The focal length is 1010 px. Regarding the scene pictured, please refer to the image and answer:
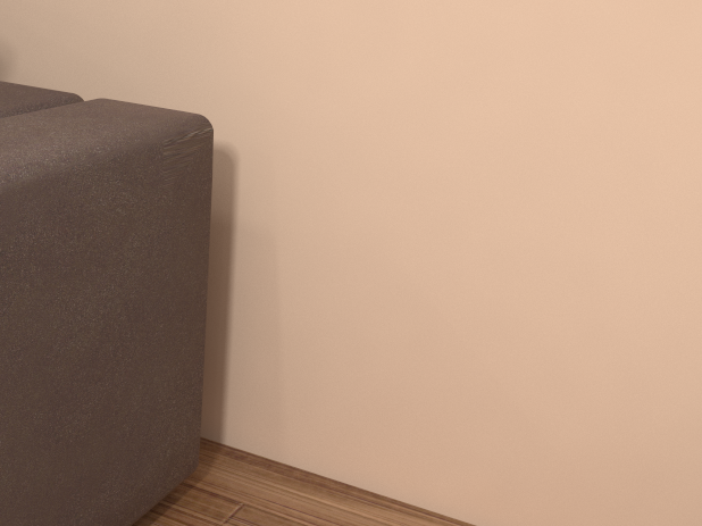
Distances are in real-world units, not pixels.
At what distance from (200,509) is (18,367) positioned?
0.68m

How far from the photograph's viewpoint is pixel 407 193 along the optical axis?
185cm

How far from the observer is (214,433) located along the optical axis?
2.17m

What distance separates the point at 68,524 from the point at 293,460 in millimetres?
641

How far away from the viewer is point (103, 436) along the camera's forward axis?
159 cm

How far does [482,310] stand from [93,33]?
96cm

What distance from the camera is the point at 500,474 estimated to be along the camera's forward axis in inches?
75.7

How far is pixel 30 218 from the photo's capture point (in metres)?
1.31

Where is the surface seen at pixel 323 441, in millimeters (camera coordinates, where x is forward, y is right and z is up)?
(2066, -58, -362)

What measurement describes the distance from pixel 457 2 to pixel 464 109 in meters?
0.18

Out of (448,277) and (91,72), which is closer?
(448,277)

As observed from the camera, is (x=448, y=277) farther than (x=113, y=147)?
Yes

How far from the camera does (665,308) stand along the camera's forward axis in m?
1.72

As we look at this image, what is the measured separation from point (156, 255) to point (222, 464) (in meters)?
0.64

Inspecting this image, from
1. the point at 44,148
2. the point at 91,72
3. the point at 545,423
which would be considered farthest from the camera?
the point at 91,72

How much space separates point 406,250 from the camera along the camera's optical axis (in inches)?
73.9

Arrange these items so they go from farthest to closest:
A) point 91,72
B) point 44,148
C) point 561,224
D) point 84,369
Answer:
point 91,72 → point 561,224 → point 84,369 → point 44,148

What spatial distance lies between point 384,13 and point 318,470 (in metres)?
0.93

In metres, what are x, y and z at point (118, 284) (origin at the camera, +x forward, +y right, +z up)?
(1.54, -0.36, -0.03)

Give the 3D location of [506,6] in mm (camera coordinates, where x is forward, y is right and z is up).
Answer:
(1683, 258, 428)

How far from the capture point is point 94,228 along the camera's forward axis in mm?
1451

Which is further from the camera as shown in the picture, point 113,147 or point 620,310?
point 620,310

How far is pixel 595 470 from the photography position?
1.85 m
